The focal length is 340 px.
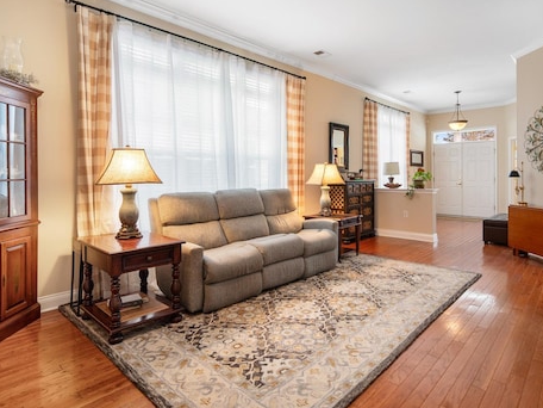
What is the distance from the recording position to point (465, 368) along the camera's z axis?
1.99 meters

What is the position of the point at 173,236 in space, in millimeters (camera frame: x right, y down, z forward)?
(-890, 292, 3177)

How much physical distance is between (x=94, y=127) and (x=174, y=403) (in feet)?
8.01

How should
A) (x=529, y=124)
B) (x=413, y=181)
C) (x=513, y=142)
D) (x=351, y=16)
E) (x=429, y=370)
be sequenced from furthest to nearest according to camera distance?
(x=513, y=142) → (x=413, y=181) → (x=529, y=124) → (x=351, y=16) → (x=429, y=370)

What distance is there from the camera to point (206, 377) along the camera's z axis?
1.98 m

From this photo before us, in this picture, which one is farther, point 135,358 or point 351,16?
point 351,16

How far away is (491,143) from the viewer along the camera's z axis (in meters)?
7.78

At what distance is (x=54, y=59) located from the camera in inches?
116

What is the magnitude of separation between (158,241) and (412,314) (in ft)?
6.93

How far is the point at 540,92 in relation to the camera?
4216 millimetres

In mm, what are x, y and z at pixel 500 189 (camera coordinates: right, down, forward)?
(5522, -365, 7675)

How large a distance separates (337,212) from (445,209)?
16.6ft

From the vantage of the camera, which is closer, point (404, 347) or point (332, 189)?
point (404, 347)

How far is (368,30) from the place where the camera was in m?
3.97

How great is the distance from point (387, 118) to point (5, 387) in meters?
7.17

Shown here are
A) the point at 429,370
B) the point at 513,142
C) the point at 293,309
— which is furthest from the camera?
the point at 513,142

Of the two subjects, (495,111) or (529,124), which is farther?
(495,111)

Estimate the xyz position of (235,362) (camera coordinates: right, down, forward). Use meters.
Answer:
(-0.21, 0.96, 2.13)

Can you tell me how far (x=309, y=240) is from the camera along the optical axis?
3693mm

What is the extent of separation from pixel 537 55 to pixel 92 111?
5.49 meters

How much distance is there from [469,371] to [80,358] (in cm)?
239

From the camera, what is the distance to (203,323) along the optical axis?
8.80 ft

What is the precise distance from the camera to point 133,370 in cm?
207
